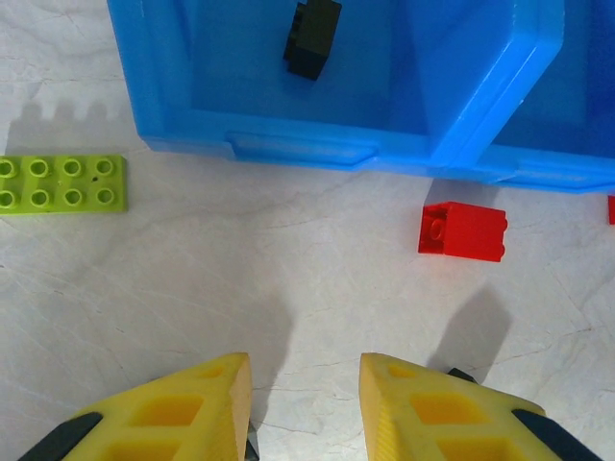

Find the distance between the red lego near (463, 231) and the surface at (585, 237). It comes to 12.4 centimetres.
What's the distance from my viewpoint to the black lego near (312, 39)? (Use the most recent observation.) It's roughly 20.6 centimetres from the lens.
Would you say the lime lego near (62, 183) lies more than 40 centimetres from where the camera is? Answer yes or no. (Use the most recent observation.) no
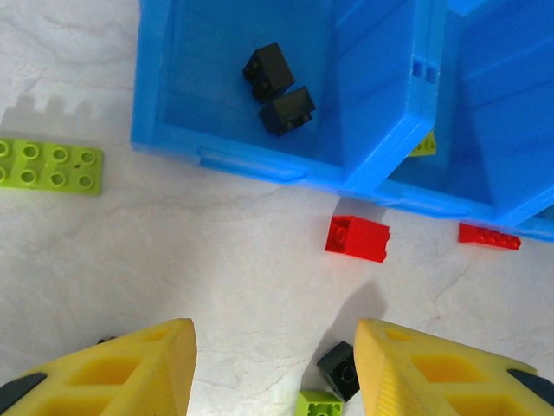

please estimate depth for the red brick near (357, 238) Approximately 26.9 centimetres.
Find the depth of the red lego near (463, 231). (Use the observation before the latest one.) I'd estimate 22.0 centimetres.
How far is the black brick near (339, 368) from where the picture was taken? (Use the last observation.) Somewhere near 26.8 centimetres.
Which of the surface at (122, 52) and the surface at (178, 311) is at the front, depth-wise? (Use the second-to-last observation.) Pretty sure it's the surface at (122, 52).
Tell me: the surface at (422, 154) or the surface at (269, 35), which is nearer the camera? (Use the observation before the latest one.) The closer one is the surface at (422, 154).
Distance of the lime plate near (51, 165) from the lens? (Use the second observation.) About 21.7 centimetres.
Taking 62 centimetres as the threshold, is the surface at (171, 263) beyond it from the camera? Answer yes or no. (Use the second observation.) no
